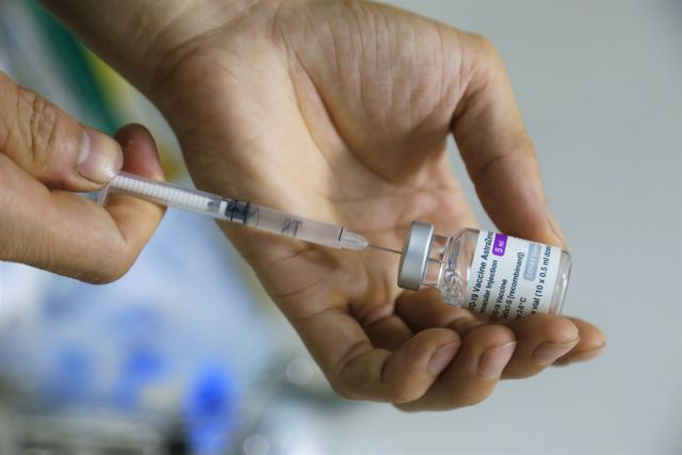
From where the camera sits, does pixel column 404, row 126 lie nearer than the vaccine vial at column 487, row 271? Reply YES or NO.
NO

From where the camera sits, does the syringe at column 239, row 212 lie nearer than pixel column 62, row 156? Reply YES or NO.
NO

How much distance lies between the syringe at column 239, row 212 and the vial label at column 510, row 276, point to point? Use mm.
88

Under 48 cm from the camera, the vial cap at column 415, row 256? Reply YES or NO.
YES

